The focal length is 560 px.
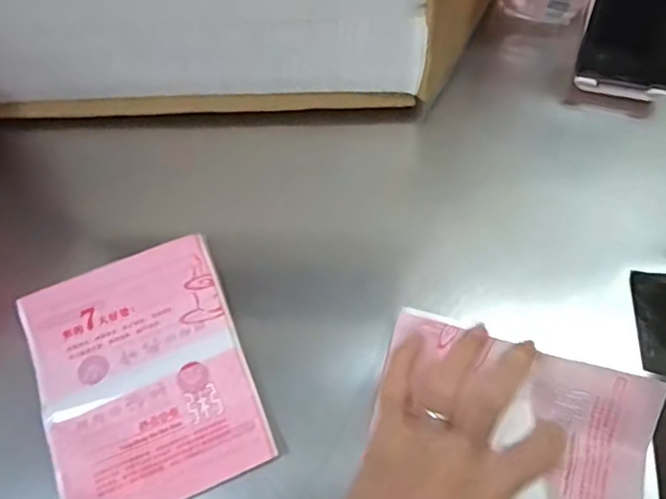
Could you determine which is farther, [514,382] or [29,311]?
[29,311]

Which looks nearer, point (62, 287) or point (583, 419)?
point (583, 419)

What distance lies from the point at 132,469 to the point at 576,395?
0.878 feet

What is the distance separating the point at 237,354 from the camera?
35.8 centimetres

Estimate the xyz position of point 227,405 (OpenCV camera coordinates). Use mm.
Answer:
(-64, 96, 346)

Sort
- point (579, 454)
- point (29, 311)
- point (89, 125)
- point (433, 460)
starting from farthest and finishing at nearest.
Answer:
1. point (89, 125)
2. point (29, 311)
3. point (579, 454)
4. point (433, 460)

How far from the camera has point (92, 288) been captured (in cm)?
38.2

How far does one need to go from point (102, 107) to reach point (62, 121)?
34 millimetres

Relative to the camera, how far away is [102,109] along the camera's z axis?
0.46 meters

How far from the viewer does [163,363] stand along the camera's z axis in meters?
0.36

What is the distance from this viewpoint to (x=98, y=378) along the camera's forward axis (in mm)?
362

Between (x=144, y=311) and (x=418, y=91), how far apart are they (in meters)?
0.25

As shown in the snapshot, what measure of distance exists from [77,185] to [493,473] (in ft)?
1.35

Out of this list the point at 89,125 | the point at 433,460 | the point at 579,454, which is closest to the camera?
the point at 433,460

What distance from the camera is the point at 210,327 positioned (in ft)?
1.22

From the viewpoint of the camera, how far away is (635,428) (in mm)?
312

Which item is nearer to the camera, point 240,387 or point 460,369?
point 460,369

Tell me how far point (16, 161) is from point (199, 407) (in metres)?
0.28

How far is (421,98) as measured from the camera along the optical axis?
0.43m

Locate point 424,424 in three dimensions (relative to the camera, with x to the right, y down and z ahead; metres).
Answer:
(0.049, 0.092, 0.288)

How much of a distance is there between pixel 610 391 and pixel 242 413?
221 mm

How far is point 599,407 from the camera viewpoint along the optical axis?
0.32 metres

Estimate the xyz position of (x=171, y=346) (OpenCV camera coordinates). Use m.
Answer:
(-0.103, 0.063, 0.364)
